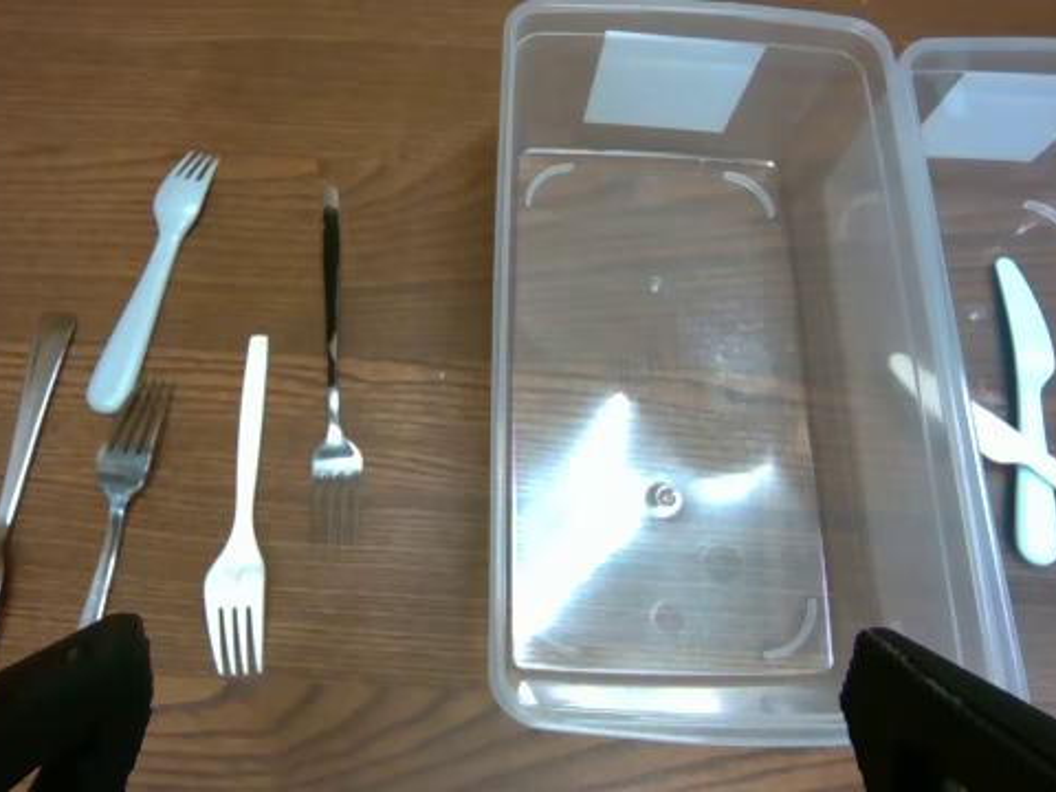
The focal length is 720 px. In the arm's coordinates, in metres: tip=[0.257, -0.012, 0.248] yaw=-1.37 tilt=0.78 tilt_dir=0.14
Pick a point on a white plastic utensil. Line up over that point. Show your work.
White plastic utensil: at (183, 188)
Where the gripper would land: (464, 638)
Error right in the image ≈ -0.161 m
Error up in the image ≈ 0.236 m
Image right, in the arm's axes = (cos(yaw), sin(yaw)) = (cos(-1.37), sin(-1.37)) = (0.199, -0.980)
Image up, in the arm's axes = (-sin(yaw), cos(yaw)) = (0.980, 0.199)
Move = error right × image right + error up × image up = -0.161 × (0.199, -0.980) + 0.236 × (0.980, 0.199) = (0.199, 0.205) m
Goal = tip + move = (0.257, -0.012) + (0.199, 0.205) = (0.456, 0.193) m
Length of the move = √(0.199² + 0.205²) = 0.286 m
Lined up before moving (within 0.02 m)? 0.286 ≥ 0.02, so no
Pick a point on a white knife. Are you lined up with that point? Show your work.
White knife: at (1035, 359)
Where the gripper would land: (464, 638)
Error right in the image ≈ 0.308 m
Error up in the image ≈ 0.146 m
Image right, in the arm's axes = (cos(yaw), sin(yaw)) = (cos(-1.37), sin(-1.37)) = (0.199, -0.980)
Image up, in the arm's axes = (-sin(yaw), cos(yaw)) = (0.980, 0.199)
Move = error right × image right + error up × image up = 0.308 × (0.199, -0.980) + 0.146 × (0.980, 0.199) = (0.204, -0.273) m
Goal = tip + move = (0.257, -0.012) + (0.204, -0.273) = (0.461, -0.285) m
Length of the move = √(0.204² + (-0.273)²) = 0.341 m
Lined up (within 0.02 m)? 0.341 ≥ 0.02, so no
